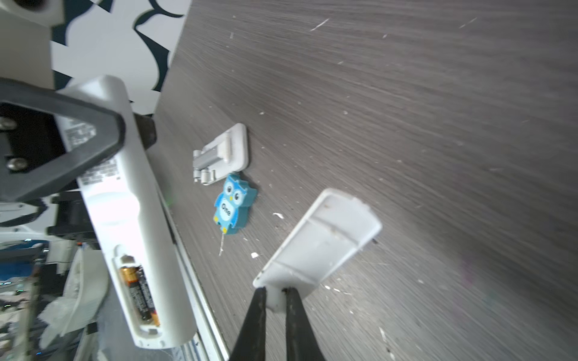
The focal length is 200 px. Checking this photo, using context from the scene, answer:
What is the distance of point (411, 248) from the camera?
15.5 cm

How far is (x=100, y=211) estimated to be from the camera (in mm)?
135

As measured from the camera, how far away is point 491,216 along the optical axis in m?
0.130

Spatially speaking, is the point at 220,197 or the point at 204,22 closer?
the point at 220,197

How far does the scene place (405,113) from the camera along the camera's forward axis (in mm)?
169

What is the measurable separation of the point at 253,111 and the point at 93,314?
77.5 centimetres

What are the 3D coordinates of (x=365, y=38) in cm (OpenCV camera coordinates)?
(8.8, -13.4, 20.0)

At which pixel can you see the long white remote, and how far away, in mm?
[137, 200], 129 mm

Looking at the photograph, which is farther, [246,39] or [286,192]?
[246,39]

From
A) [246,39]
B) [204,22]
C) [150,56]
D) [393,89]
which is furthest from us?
[150,56]

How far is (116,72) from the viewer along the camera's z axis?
0.538m

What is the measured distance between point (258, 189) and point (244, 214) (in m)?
0.037

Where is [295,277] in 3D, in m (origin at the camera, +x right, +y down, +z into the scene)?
(0.008, 0.038, 0.087)

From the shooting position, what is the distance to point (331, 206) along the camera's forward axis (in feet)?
0.235

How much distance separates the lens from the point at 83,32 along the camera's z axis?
0.468m

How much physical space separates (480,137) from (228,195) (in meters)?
0.249

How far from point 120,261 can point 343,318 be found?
0.184 m

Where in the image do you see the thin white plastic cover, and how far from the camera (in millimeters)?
[318,238], 77 millimeters

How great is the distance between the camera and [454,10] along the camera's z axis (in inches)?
6.17
